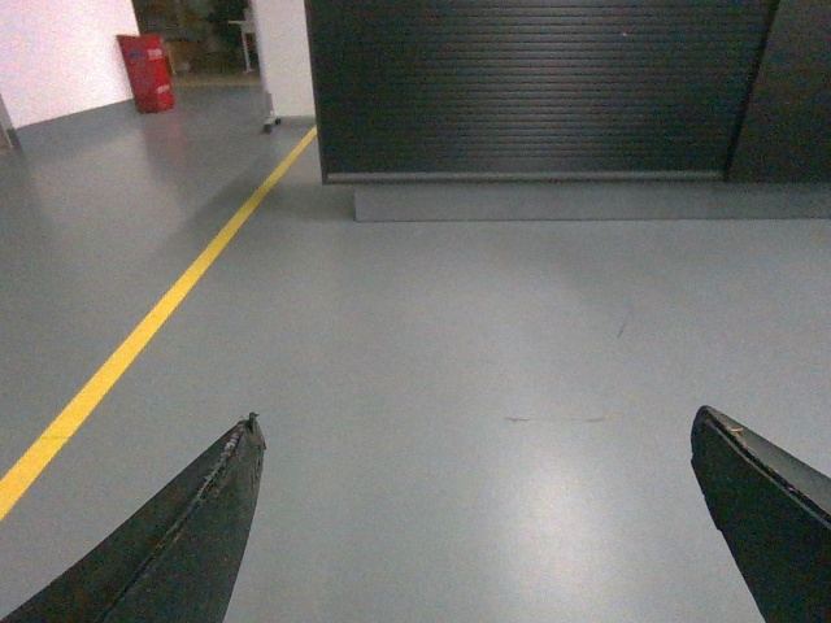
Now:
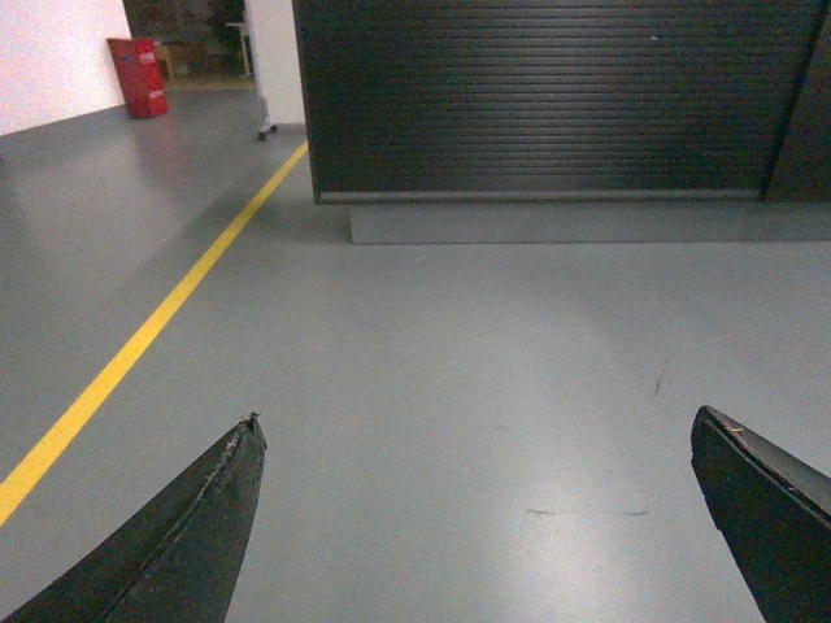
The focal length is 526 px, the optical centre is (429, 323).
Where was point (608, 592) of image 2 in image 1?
[581, 511]
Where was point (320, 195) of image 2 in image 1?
[327, 176]
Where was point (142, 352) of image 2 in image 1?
[164, 321]
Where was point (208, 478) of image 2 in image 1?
on the gripper
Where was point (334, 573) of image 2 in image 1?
[343, 497]
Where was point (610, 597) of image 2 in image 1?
[583, 515]
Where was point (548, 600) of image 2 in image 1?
[529, 517]
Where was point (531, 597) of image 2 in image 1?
[514, 515]
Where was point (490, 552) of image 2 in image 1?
[479, 481]
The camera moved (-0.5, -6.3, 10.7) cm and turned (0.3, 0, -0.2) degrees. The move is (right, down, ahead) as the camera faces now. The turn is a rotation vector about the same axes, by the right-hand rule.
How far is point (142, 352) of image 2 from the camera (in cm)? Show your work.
In image 1: (164, 321)
Lens distortion: small
Without the rotation = (164, 321) rotated by (-0.3, 0, 0.2) degrees = (164, 323)
Parallax in y = 323 − 352 = -29 px
Pixels from centre = 323 − 323 = 0 px
Depth = (focal length × move down − pixels from centre × move ahead) / parallax = (526 × (-6.3) − 0 × 10.7) / (-29) = (-3313.8 − 0) / (-29) = -3313.8 / (-29) = 114.3 cm
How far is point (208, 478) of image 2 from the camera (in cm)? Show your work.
In image 1: it moves with the camera, so can't triangulate
Depth by eye ≈ 8.1 cm
